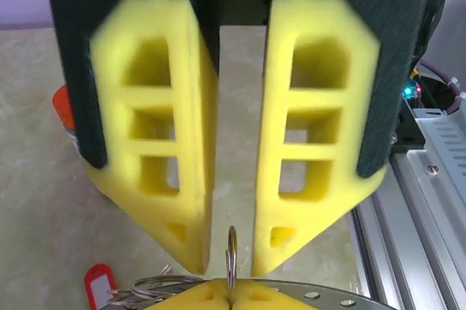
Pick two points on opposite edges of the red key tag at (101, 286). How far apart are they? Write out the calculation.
Actual size ~ 2.4 cm
Opposite edges: (85, 290), (115, 283)
Size in pixels = sqrt((115 - 85)**2 + (290 - 283)**2) = 31 px
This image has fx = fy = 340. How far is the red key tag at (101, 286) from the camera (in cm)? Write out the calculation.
Depth = focal length * actual size / size in pixels = 340 * 2.4 / 31 = 26.3 cm
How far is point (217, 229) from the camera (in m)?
0.297
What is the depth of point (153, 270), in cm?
27.4
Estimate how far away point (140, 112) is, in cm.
7.5
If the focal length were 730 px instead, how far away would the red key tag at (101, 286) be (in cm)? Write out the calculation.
Depth = focal length * actual size / size in pixels = 730 * 2.4 / 31 = 56.5 cm
